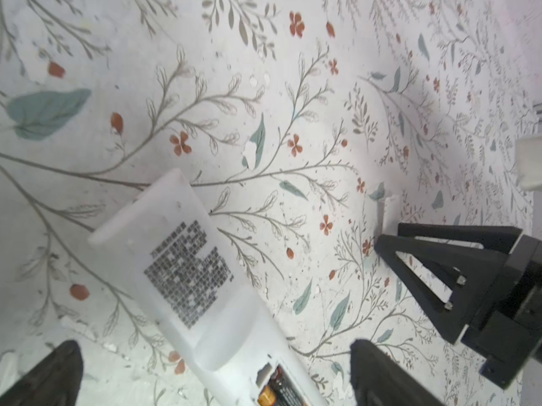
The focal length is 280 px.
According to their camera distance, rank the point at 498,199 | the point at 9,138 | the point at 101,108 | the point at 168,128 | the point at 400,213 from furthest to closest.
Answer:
the point at 498,199 > the point at 400,213 > the point at 168,128 > the point at 101,108 > the point at 9,138

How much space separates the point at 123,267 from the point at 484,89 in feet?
1.84

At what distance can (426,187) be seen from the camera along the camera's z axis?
345mm

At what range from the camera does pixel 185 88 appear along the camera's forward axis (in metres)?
0.14

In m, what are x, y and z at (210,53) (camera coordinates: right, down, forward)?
(-0.035, -0.078, 0.153)

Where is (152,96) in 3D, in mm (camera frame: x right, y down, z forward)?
(-59, -49, 130)

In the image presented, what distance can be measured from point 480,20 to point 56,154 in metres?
0.58

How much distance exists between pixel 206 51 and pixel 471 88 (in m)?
0.43

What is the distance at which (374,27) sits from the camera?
0.896 ft

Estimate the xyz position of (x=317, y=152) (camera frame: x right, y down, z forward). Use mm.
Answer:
(32, -35, 218)

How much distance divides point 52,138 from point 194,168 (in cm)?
6.6

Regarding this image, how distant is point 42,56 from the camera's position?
0.322 feet

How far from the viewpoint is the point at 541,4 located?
56.1cm

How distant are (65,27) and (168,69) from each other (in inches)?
1.83

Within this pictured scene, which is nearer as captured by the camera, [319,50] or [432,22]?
[319,50]

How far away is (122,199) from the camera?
12.1cm

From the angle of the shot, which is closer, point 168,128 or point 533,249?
point 168,128

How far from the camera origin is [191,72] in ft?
0.48

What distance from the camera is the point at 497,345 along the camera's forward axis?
20.3 centimetres

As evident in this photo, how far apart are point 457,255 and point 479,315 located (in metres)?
0.04

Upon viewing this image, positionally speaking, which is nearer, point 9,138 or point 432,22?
point 9,138

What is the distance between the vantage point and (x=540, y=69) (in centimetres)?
67.8

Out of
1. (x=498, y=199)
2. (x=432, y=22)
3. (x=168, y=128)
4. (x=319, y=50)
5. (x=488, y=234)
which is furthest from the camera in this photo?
(x=498, y=199)
